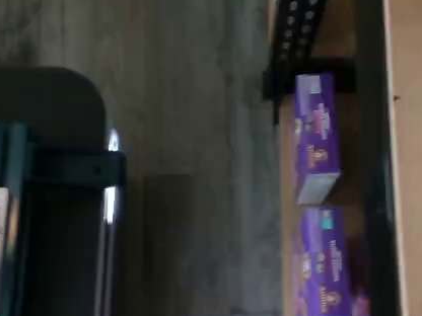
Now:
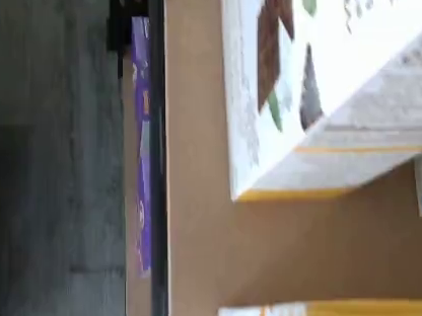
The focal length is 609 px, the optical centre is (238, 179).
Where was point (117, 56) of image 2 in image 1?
[272, 104]
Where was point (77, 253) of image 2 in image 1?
[236, 296]
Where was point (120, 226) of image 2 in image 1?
[275, 271]
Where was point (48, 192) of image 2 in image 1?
[209, 237]
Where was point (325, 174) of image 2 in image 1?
out of view
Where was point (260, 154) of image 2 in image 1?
out of view
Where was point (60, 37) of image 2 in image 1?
[220, 91]
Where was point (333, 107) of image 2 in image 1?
out of view
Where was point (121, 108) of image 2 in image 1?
[275, 157]
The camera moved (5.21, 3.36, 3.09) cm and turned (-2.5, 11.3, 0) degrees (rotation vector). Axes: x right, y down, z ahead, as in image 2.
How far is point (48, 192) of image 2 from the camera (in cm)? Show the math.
Match in image 1: (209, 237)
Lens distortion: small
Without the rotation = (209, 237) rotated by (2.5, -11.3, 0) degrees = (86, 212)
Parallax in x = 86 - 48 = 38 px
Pixels from centre = 86 - 238 = -152 px
Depth = (focal length * move right - pixels from centre * move ahead) / parallax = (609 * 5.21 - (-152) * 3.09) / 38 = (3172.89 - (-469.68)) / 38 = 3642.57 / 38 = 95.9 cm
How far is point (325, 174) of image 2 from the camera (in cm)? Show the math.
Match in image 1: out of view, so can't triangulate
Estimated depth: about 23.3 cm
